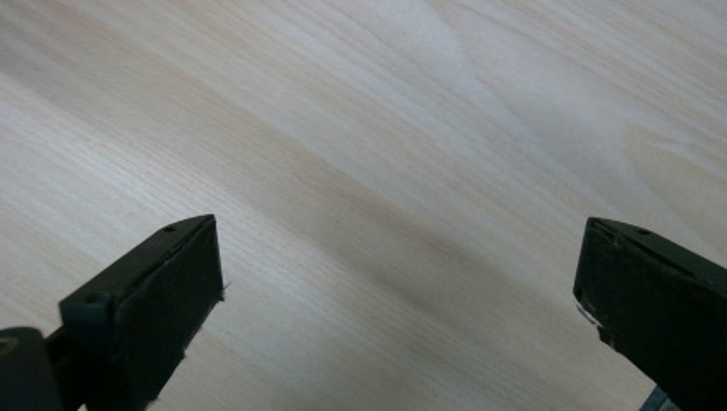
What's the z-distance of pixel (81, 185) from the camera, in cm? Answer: Around 14 cm.
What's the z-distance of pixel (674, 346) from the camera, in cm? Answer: Around 6 cm.
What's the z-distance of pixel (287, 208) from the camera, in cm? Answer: Around 14 cm.
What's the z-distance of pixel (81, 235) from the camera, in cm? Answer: Around 14 cm.
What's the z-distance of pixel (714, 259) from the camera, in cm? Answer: Around 13 cm.
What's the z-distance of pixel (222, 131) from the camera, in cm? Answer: Around 14 cm.
